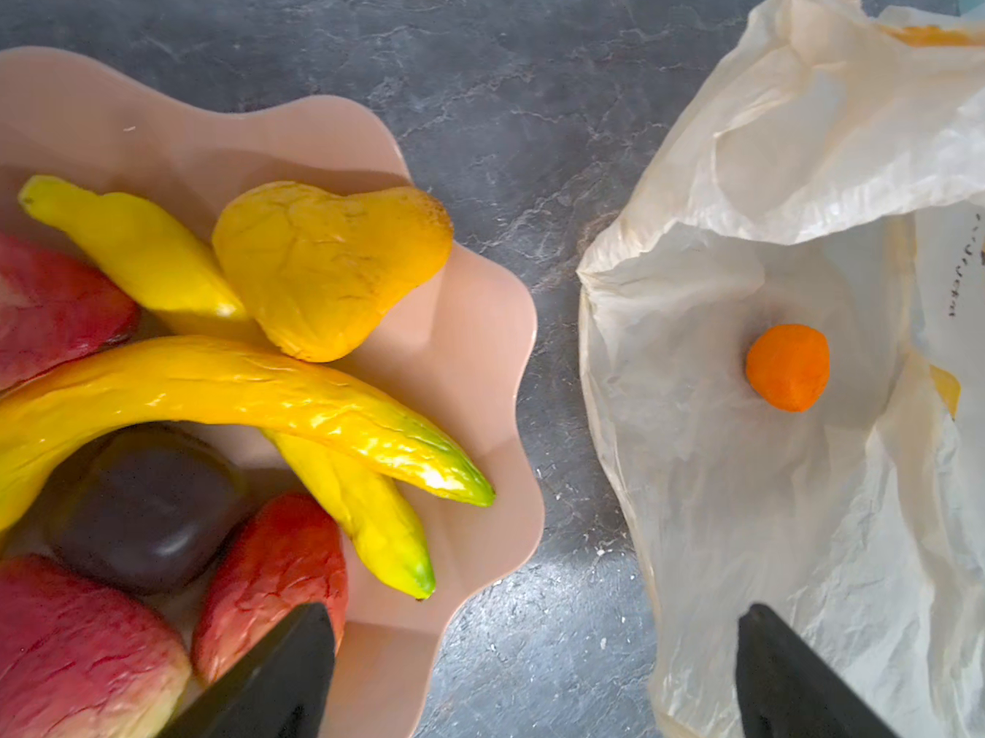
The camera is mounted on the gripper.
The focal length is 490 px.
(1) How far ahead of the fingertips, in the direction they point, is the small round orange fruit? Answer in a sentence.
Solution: To be level with the small round orange fruit, the gripper must still advance 24.7 cm.
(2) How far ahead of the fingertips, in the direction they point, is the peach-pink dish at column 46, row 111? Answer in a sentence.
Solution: To be level with the peach-pink dish, the gripper must still advance 11.3 cm.
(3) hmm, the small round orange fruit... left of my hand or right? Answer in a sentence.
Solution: Relative to the end effector, the small round orange fruit falls on the right.
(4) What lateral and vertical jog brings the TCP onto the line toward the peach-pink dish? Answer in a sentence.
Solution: To aim the arm at the peach-pink dish, jog it 15.2 cm to the left and 8.4 cm up.
